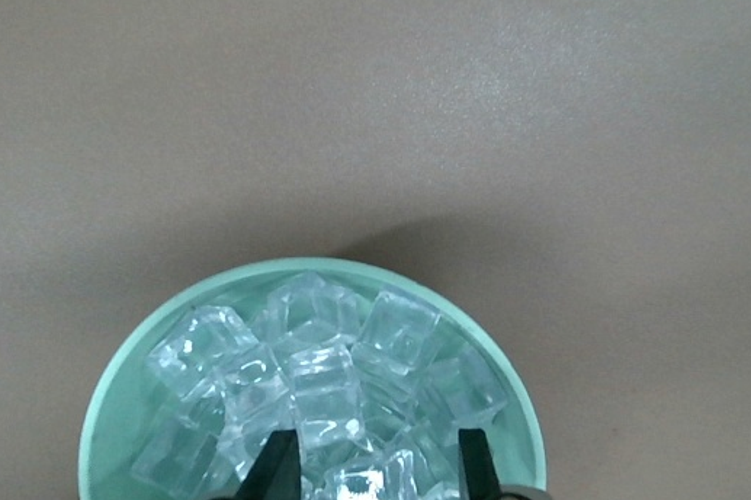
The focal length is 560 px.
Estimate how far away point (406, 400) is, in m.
0.19
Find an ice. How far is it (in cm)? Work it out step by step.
Pixel: (209, 335)
Opposite edges: (157, 376), (237, 316)
Span in the image = sqrt((237 - 157)**2 + (376 - 316)**2) = 100 px
Actual span ~ 3.1 cm
Distance = focal length * actual span / span in the image = 560 * 3.1 / 100 = 17.4 cm
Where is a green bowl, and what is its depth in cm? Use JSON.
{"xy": [128, 397], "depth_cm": 17.1}
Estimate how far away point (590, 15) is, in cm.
19.4
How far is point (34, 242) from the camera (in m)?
0.20
